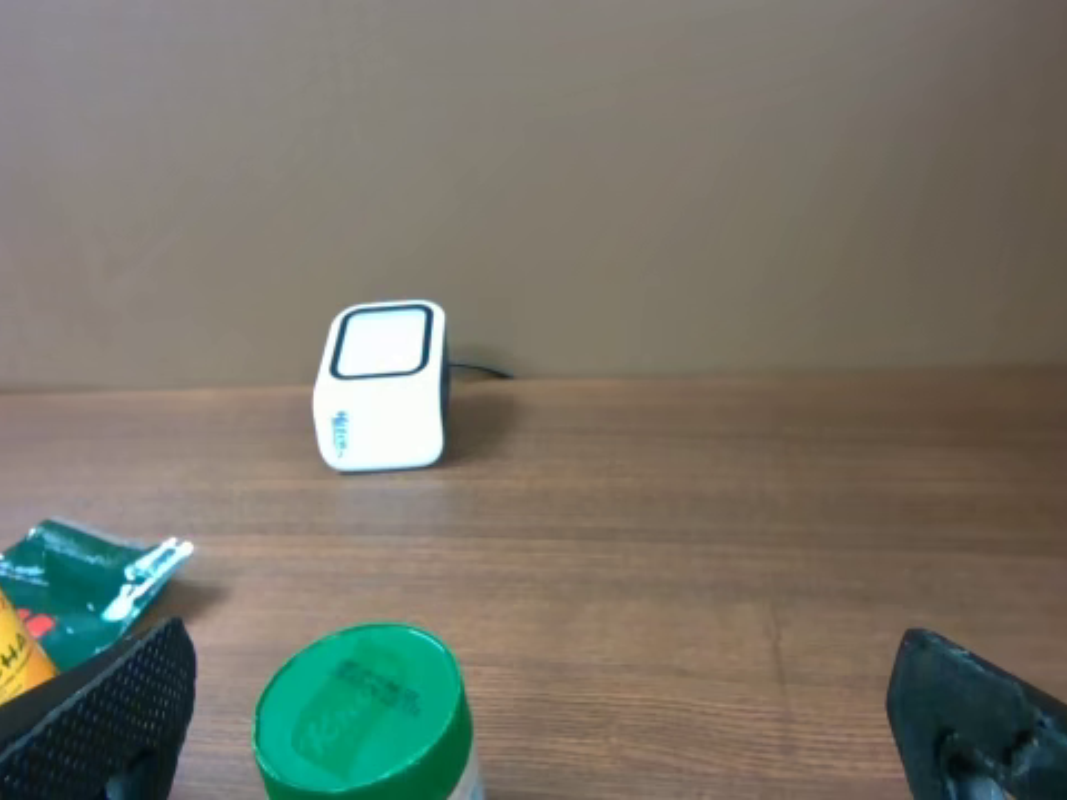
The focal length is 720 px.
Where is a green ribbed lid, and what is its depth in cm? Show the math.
Location: (363, 732)
Edge pixels: (256, 712), (467, 712)
Size in the image = 467 - 256 = 211 px
Actual size: about 6.6 cm
Distance from the camera = focal length * actual size / size in the image = 720 * 6.6 / 211 = 22.5 cm
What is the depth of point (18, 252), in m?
0.639
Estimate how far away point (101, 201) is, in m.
0.609
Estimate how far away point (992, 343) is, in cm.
59.2
